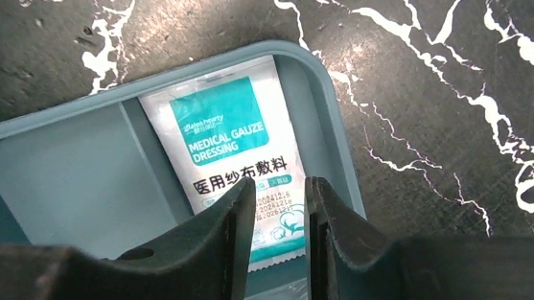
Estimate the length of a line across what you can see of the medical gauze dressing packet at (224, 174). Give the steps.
Physical size ≈ 5.6 cm
Edge pixels: (183, 188), (297, 150)
Apparent size = √((297 − 183)² + (188 − 150)²) = 120 px
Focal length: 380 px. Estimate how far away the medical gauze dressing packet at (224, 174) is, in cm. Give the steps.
Depth = focal length × physical size ÷ apparent size = 380 × 5.6 ÷ 120 = 17.7 cm
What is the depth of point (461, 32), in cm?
17.8
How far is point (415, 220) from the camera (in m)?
0.207
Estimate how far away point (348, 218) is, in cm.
9.8
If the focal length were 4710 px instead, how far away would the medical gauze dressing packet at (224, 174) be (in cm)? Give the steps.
Depth = focal length × physical size ÷ apparent size = 4710 × 5.6 ÷ 120 = 219.8 cm
